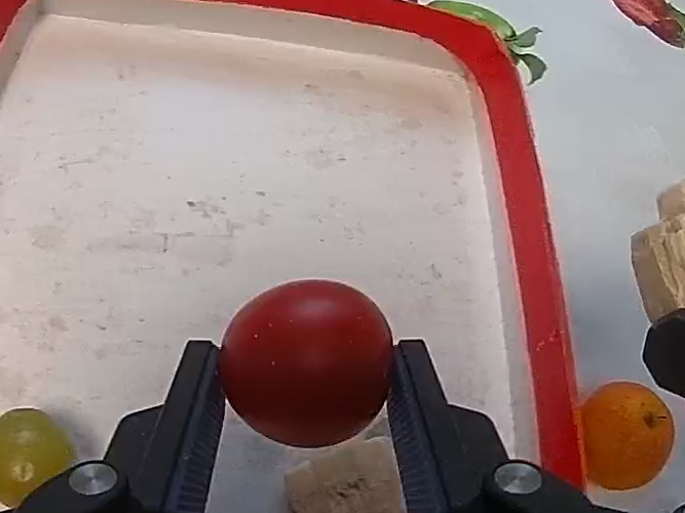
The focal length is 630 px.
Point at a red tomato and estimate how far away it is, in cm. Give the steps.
Location: (309, 350)
Opposite edges: (220, 363), (389, 363)
Apparent span = 389 − 220 = 169 px
True span ≈ 3.2 cm
Depth = focal length × true span ÷ apparent span = 630 × 3.2 ÷ 169 = 11.9 cm
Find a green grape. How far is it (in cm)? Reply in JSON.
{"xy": [24, 452], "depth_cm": 13.6}
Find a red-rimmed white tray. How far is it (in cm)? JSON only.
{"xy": [143, 142], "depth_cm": 22.3}
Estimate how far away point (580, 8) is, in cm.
33.6
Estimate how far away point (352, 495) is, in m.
0.144
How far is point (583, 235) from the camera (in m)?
0.239
